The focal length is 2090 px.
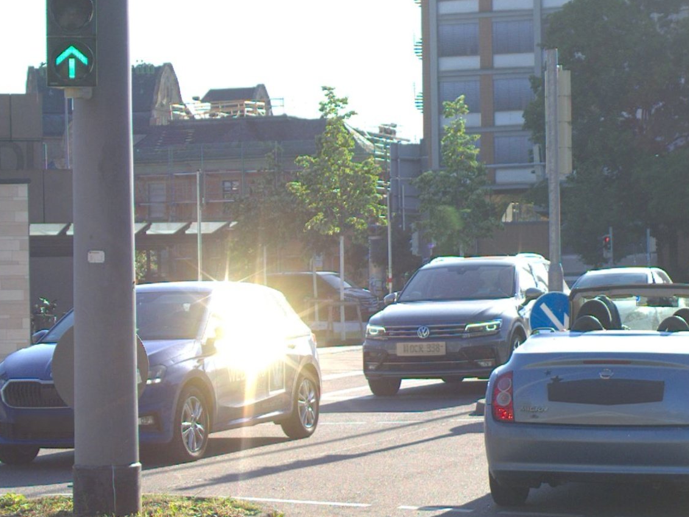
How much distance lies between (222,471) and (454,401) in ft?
28.9

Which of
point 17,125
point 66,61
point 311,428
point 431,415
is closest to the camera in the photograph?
point 66,61

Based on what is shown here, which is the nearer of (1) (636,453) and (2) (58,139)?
(1) (636,453)

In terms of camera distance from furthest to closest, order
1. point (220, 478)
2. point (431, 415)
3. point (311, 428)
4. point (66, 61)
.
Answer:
1. point (431, 415)
2. point (311, 428)
3. point (220, 478)
4. point (66, 61)

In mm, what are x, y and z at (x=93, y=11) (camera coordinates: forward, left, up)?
(11161, 1339, 1305)

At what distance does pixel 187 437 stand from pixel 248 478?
56.7 inches

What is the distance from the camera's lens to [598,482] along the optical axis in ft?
40.1

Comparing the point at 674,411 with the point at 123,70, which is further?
the point at 674,411

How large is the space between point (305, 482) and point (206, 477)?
0.87m

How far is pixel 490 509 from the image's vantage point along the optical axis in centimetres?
1321

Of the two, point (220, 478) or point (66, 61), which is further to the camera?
point (220, 478)

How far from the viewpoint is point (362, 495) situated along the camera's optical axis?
14.0m

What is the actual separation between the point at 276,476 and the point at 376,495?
55.9 inches

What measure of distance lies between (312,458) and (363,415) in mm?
5166

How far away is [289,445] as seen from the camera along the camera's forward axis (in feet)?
60.2

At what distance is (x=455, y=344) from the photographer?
80.8ft

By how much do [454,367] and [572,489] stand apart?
12.1 meters

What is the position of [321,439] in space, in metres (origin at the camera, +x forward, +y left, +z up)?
(19.04, 0.21, -1.64)

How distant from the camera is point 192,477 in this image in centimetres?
1526

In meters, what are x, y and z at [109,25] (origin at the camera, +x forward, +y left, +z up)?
(11.17, 1.25, 1.23)

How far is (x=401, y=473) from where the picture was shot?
1548 centimetres

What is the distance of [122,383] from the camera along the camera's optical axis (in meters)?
11.3

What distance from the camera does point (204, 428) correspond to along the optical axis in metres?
16.6
